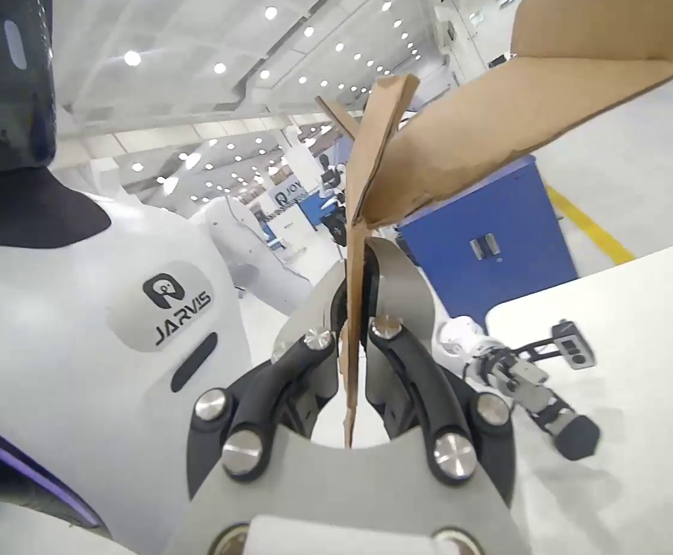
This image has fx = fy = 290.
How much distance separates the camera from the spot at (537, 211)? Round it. I'd estimate 118 cm.
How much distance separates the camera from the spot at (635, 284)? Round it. I'd estimate 56 cm.
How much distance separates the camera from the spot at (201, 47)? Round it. I'd estimate 349 cm.
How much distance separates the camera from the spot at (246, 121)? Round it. I'd estimate 547 cm.
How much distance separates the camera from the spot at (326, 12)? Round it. I'd estimate 414 cm.
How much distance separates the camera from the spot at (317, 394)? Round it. I'd estimate 9 cm.
